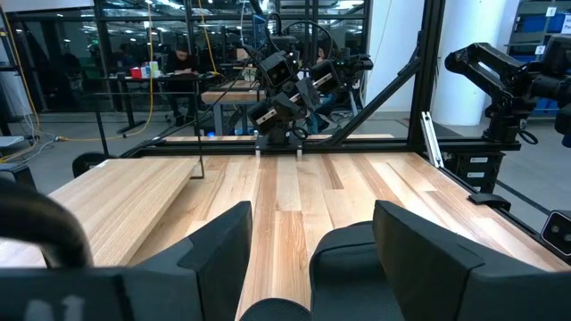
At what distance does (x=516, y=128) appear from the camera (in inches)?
29.58

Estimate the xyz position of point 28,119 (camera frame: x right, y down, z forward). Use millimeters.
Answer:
(-3474, -603, 3839)

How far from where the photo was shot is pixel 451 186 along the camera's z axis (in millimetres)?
573

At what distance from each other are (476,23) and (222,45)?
10.053 feet

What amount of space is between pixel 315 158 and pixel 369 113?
179 millimetres

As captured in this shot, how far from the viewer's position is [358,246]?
0.24m

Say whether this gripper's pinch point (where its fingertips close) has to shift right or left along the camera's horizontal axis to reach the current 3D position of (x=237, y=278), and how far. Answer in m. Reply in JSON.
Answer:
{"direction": "left", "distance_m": 0.025}

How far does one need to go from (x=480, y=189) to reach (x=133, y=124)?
4.40m

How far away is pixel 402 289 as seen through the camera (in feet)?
0.27

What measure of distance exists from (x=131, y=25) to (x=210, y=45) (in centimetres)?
117.8

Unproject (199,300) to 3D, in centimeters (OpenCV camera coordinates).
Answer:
(-1.8, 2.8, 5.8)

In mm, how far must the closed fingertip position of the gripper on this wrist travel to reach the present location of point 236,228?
36

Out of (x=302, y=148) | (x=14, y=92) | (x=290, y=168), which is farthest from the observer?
(x=14, y=92)

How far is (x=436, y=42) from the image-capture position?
2.193 feet

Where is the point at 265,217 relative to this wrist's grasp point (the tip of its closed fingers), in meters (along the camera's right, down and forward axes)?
(-0.046, 0.067, 0.360)

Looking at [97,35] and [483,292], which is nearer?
[483,292]

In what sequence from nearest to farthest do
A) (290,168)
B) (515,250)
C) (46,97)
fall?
(515,250) → (290,168) → (46,97)

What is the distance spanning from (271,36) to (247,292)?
1.630ft

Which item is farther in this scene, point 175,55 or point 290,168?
point 175,55

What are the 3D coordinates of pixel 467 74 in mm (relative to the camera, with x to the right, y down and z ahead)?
(471, -235, 750)

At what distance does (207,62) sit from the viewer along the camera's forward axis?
12.324 feet

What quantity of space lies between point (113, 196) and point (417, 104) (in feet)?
2.25

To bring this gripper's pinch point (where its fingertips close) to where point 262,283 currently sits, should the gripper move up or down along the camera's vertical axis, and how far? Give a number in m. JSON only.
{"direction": "down", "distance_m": 0.119}

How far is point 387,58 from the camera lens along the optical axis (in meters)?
3.84

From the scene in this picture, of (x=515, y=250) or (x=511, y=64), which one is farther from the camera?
(x=511, y=64)

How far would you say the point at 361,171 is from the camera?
65.1 cm

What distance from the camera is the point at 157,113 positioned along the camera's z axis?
4.41 metres
